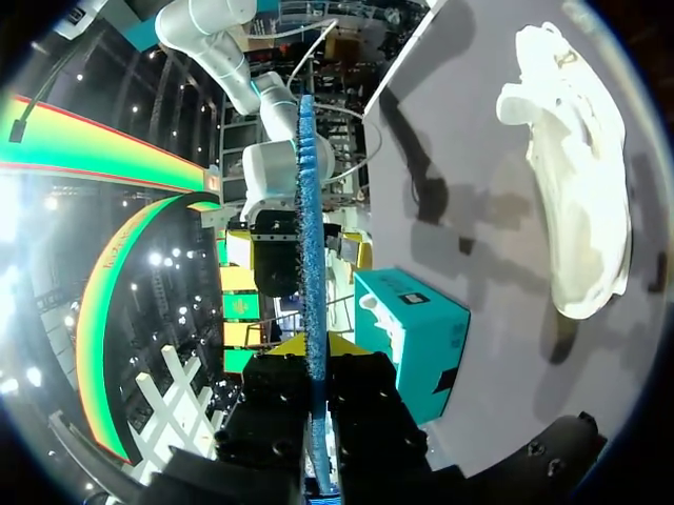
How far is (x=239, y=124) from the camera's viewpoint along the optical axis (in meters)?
1.969

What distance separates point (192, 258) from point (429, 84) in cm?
664.0

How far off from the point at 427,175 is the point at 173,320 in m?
6.154

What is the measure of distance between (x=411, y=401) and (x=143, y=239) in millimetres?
5467

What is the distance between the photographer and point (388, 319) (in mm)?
487

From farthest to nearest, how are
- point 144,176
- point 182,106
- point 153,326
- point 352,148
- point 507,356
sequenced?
point 182,106 → point 153,326 → point 144,176 → point 352,148 → point 507,356

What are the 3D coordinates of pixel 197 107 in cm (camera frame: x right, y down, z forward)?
(-379.2, -412.5, 453.6)

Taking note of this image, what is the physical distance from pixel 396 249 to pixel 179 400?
5.860 metres

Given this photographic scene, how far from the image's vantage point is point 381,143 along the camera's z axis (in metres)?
0.700

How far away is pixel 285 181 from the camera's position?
1.112 feet

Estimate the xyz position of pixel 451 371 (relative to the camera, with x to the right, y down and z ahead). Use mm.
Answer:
(241, 239, 348)

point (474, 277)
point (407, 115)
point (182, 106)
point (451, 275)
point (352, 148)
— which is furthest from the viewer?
point (182, 106)

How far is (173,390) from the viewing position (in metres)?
3.439

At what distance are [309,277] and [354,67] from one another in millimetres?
2931

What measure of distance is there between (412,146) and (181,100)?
21.248 feet

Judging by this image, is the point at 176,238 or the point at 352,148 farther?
the point at 176,238

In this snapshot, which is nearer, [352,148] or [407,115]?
[407,115]

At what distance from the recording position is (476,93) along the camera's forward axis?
0.233m

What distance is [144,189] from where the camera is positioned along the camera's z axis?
3.617m

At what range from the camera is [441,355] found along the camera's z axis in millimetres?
338

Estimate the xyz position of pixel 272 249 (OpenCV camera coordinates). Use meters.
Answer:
(-0.070, -0.003, 0.263)

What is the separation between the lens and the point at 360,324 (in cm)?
69.8

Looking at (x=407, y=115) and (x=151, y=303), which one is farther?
(x=151, y=303)
